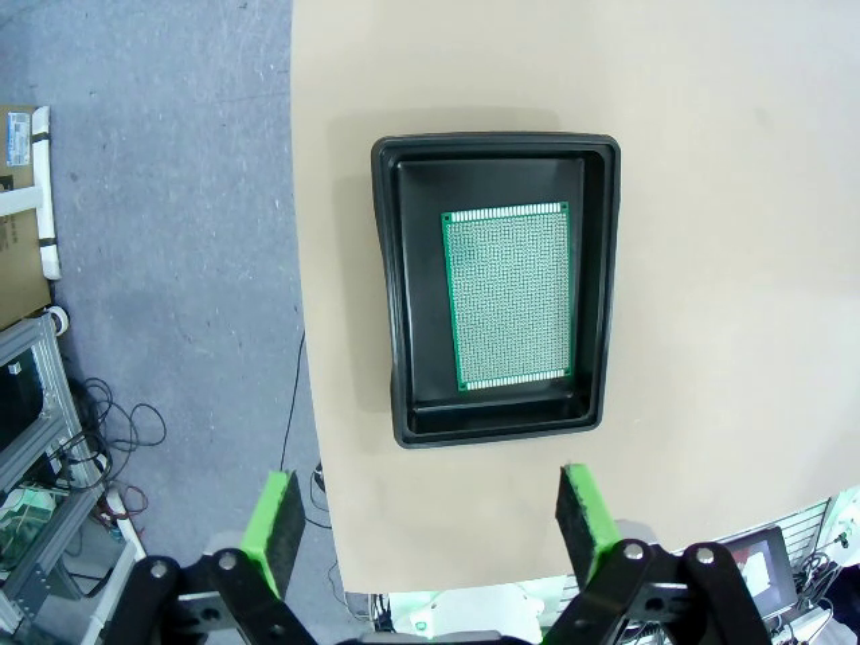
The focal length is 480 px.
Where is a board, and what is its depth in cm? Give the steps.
Position in the image: (508, 296)
Edge pixels: (450, 302), (570, 290)
Size in pixels = √((570 − 450)² + (302 − 290)²) = 121 px
Physical size ≈ 7.9 cm
Depth = focal length × physical size ÷ size in pixels = 480 × 7.9 ÷ 121 = 31.3 cm
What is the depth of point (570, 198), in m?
0.28
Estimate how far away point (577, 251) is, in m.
0.30
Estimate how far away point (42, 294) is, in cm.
104.6
